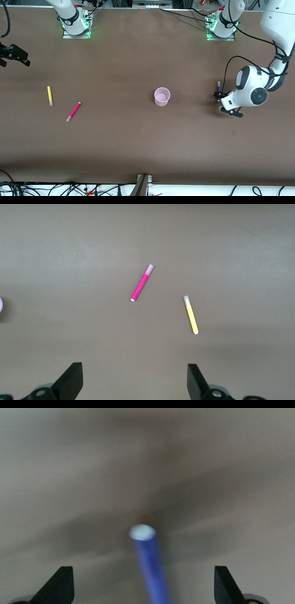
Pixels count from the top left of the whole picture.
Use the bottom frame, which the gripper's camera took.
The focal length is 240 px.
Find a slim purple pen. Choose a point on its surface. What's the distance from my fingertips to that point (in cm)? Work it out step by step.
Where the fingertips would meet: pixel (144, 571), depth ≈ 16.4 cm
Slim purple pen: pixel (152, 584), depth ≈ 18.8 cm
Forward = object depth - fingertip depth = 18.8 - 16.4 = 2.4 cm
Right of the fingertips ≈ 0.5 cm
Down from the fingertips ≈ 1.9 cm
Total distance = √(forward² + right² + down²) = √(2.4² + 0.5² + 1.9²) = 3.1 cm
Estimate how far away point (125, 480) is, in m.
0.165
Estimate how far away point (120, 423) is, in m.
0.150
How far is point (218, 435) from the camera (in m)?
0.160
